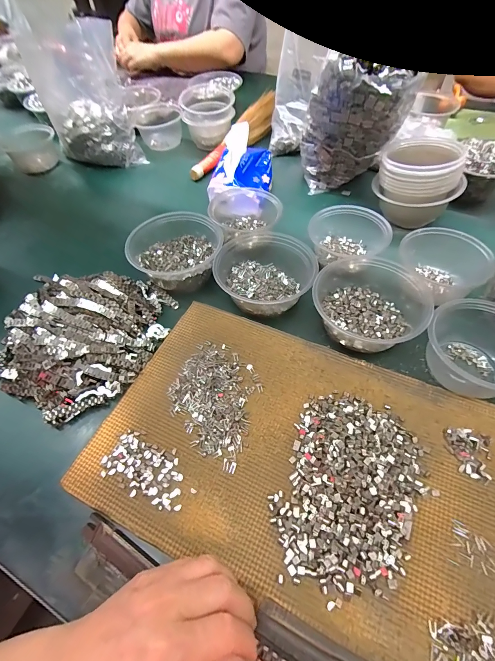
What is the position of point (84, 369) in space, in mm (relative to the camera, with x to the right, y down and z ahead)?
(-189, 45, 367)

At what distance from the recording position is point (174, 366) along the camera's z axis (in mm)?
393

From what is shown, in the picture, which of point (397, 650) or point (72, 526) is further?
point (72, 526)

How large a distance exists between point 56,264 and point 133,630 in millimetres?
547

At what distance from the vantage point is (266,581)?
0.867 ft

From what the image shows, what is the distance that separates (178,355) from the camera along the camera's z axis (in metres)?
0.403

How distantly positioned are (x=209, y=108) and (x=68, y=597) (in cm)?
83.2

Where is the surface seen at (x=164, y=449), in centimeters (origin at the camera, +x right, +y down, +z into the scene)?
(-8.6, 12.3, 33.0)

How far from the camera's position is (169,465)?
32.0 cm

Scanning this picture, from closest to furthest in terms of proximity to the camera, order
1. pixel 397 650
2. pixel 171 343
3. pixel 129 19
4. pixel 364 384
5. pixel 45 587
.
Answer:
pixel 397 650
pixel 45 587
pixel 364 384
pixel 171 343
pixel 129 19

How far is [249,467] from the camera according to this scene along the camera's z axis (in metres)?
0.318

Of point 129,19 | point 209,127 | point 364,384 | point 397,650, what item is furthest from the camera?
point 129,19

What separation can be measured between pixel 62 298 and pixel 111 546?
0.920 ft

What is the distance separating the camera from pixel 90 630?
207mm

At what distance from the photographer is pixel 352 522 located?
282 mm

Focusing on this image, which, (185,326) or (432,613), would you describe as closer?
(432,613)

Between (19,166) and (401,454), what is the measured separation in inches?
33.40

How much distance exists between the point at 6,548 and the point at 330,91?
69.3 centimetres

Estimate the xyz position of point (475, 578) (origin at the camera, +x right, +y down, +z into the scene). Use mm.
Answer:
(188, 204, 261)

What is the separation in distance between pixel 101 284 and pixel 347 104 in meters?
0.455

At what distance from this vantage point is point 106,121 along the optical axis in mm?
624

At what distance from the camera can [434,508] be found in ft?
0.958

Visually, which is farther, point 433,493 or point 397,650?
point 433,493
